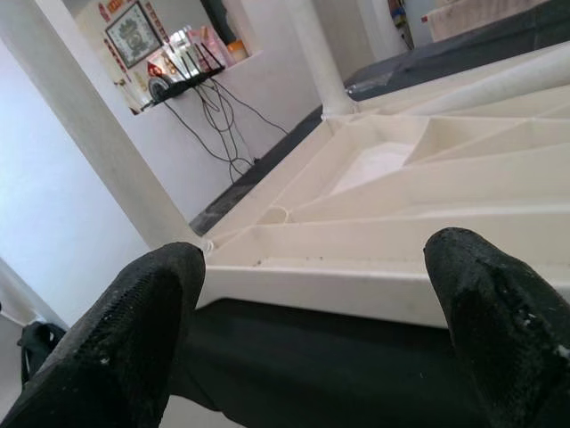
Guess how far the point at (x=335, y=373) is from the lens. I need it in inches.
6.7
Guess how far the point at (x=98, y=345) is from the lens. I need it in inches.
2.4
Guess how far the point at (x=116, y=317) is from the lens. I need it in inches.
2.5
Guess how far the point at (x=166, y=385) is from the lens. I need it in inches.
3.0
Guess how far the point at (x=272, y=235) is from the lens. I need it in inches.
10.3
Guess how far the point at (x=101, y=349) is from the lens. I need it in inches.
2.4
